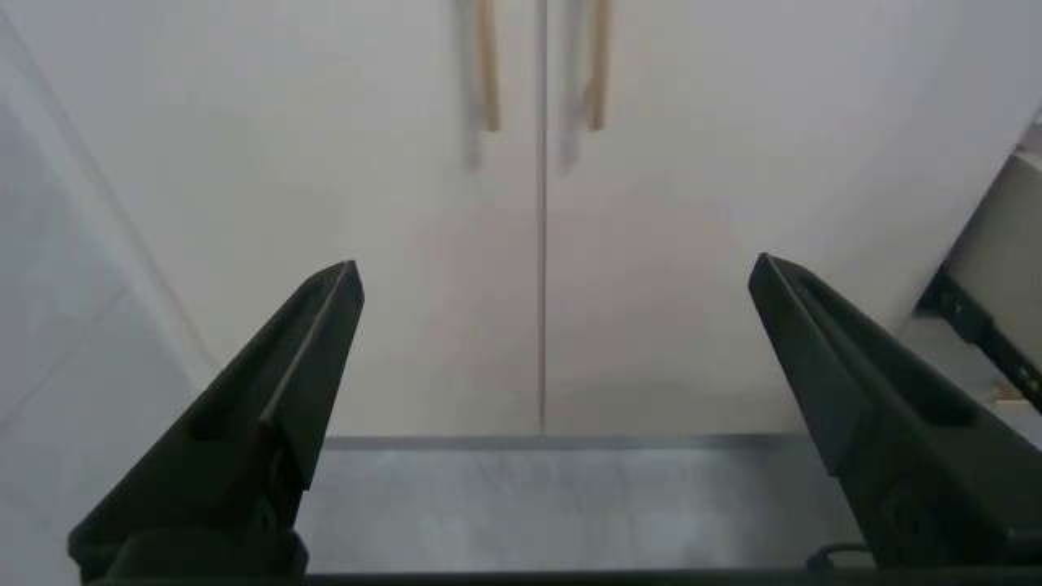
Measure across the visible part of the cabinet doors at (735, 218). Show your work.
Actual size: about 39.3 cm
Endpoints: (549, 218), (967, 218)
Apparent size = 967 - 549 = 418 px
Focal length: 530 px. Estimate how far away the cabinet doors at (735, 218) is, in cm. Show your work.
Distance = focal length * actual size / apparent size = 530 * 39.3 / 418 = 49.8 cm
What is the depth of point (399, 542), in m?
0.730
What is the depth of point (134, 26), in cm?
36.7
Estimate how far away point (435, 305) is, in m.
0.557
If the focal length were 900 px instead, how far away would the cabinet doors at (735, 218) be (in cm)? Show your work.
Distance = focal length * actual size / apparent size = 900 * 39.3 / 418 = 84.6 cm
